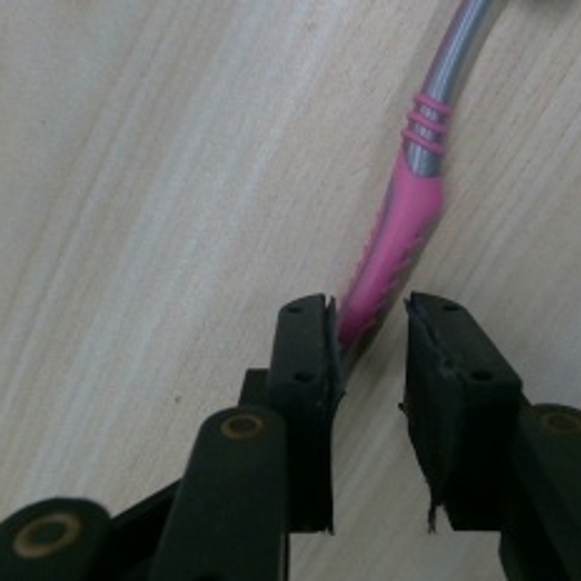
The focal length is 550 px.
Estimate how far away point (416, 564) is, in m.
0.131
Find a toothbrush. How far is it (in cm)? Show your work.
Position in the image: (411, 206)
Edges: (395, 171), (442, 188)
Size in pixels = √((442 - 395)² + (188 - 171)²) = 50 px
Physical size ≈ 1.0 cm
Distance = focal length × physical size / size in pixels = 550 × 1.0 / 50 = 11.0 cm
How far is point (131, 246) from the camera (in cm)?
12.7
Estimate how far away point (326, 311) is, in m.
0.096
